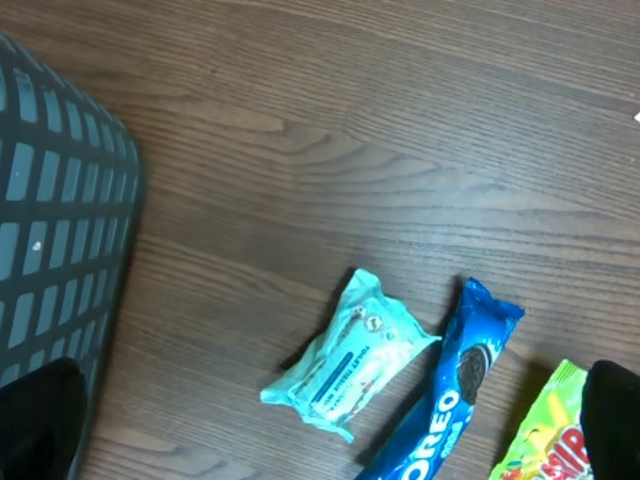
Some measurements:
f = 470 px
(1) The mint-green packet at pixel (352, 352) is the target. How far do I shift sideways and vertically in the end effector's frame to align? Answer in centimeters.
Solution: Right by 1.9 cm and down by 17.1 cm.
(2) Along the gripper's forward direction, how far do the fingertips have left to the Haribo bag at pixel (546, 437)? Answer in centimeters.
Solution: 17.3 cm.
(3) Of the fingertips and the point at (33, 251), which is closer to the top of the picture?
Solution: The point at (33, 251).
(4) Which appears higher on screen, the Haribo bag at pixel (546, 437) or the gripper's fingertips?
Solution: The gripper's fingertips.
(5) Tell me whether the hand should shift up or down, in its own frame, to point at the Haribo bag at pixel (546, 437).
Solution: Down.
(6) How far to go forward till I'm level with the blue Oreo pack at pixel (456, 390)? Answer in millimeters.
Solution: 181 mm.
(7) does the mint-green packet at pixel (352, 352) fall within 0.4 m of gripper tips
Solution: Yes.
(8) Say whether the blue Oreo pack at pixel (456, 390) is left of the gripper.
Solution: No.
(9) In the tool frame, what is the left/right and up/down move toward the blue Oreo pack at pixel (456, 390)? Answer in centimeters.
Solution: Right by 9.3 cm and down by 18.8 cm.
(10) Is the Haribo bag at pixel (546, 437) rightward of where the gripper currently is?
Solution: Yes.
